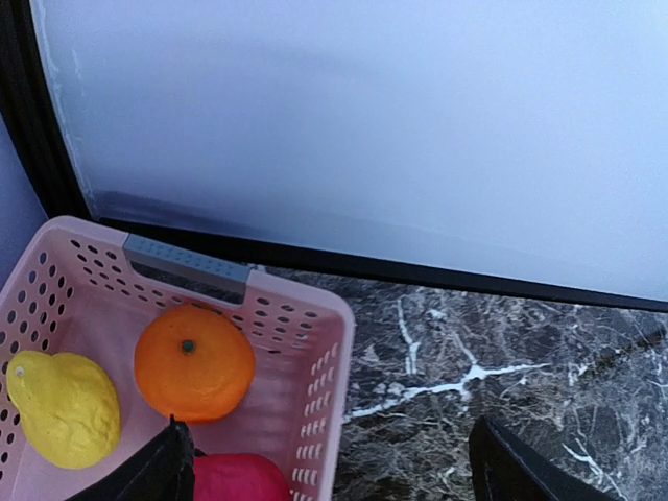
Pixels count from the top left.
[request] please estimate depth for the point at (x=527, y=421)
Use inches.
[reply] The camera sees the point at (x=527, y=421) at a depth of 10.8 inches.
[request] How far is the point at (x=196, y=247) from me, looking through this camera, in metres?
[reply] The point at (x=196, y=247) appears at a camera distance of 0.314 metres.
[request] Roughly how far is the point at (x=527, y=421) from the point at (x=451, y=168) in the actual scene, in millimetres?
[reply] The Euclidean distance from the point at (x=527, y=421) to the point at (x=451, y=168) measures 243 millimetres.
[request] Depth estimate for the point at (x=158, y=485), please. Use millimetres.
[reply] From the lens, the point at (x=158, y=485) is about 68 millimetres away.
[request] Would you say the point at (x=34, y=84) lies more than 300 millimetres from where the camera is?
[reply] Nope
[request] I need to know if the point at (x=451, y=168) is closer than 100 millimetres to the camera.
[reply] Nope
